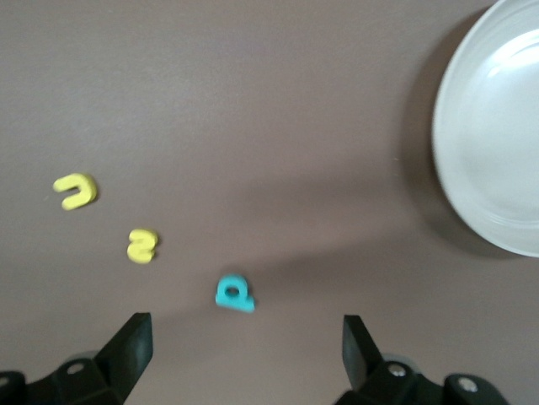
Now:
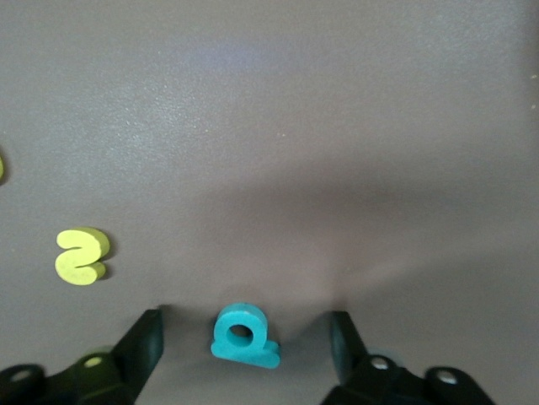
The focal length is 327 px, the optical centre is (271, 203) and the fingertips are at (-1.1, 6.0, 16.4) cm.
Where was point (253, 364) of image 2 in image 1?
[239, 309]
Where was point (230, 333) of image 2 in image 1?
[226, 290]
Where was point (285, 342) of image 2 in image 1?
[258, 296]
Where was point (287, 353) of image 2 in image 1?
[259, 302]
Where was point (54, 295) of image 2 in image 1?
[125, 270]
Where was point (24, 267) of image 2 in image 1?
[106, 252]
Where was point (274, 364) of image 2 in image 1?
[251, 309]
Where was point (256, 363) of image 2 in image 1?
[240, 309]
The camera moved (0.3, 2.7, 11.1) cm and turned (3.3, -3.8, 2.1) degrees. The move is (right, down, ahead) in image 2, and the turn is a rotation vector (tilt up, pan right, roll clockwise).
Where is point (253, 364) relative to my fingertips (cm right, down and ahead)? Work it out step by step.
Same point in image 1: (239, 309)
Lens distortion: small
With the camera's turn undone = (239, 309) rotated by (-3.3, 3.8, -2.1) degrees = (265, 330)
Disparity in y = 330 − 364 = -34 px
Pixels from centre = 330 − 203 = 127 px
Depth = (focal length × move down − pixels from centre × move ahead) ÷ disparity = (327 × 2.7 − 127 × 11.1) ÷ (-34) = (882.9 − 1409.7) ÷ (-34) = -526.8 ÷ (-34) = 15.5 cm
Right of the camera = (x − centre x) × depth ÷ focal length = (253 − 271) × 15.5 ÷ 327 = -0.9 cm
Down from the camera = (y − centre y) × depth ÷ focal length = (364 − 203) × 15.5 ÷ 327 = 7.6 cm
From the fingertips = (right, down, depth) − fingertips = (-0.9, 7.6, 15.5) − (-1.1, 6.0, 16.4) = (0.2, 1.6, -0.9) cm
Would closing now pinch that exact spot? maybe
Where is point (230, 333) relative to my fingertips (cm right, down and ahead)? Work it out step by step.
Same point in image 1: (226, 290)
Lens distortion: small
With the camera's turn undone = (226, 290) rotated by (-3.3, 3.8, -2.1) degrees = (251, 311)
Disparity in y = 311 − 333 = -22 px
Pixels from centre = 311 − 203 = 108 px
Depth = (focal length × move down − pixels from centre × move ahead) ÷ disparity = (327 × 2.7 − 108 × 11.1) ÷ (-22) = (882.9 − 1198.8) ÷ (-22) = -315.9 ÷ (-22) = 14.4 cm
Right of the camera = (x − centre x) × depth ÷ focal length = (230 − 271) × 14.4 ÷ 327 = -1.8 cm
Down from the camera = (y − centre y) × depth ÷ focal length = (333 − 203) × 14.4 ÷ 327 = 5.7 cm
From the fingertips = (right, down, depth) − fingertips = (-1.8, 5.7, 14.4) − (-1.1, 6.0, 16.4) = (-0.7, -0.3, -2.0) cm
Would closing now pinch that exact spot? yes
